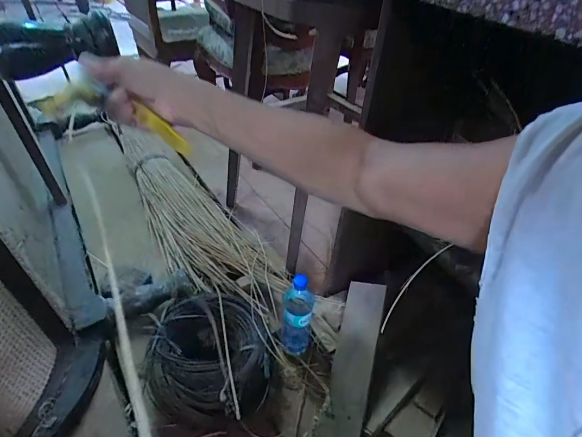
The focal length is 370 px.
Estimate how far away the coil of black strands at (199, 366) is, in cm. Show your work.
Edge pixels: (207, 292), (207, 423)
Real size ≈ 29.5 cm
Size in pixels = 423 − 292 = 131 px
Distance from the camera = focal length × real size ÷ size in pixels = 370 × 29.5 ÷ 131 = 83.3 cm
